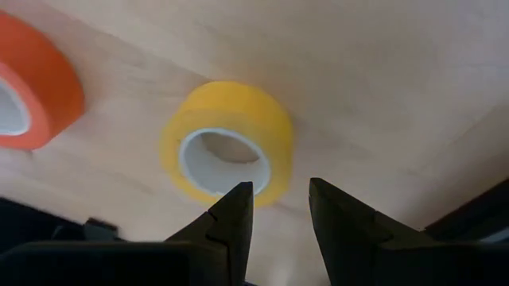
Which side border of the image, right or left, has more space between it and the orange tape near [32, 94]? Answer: right
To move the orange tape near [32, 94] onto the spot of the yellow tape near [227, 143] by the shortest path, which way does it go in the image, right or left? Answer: right
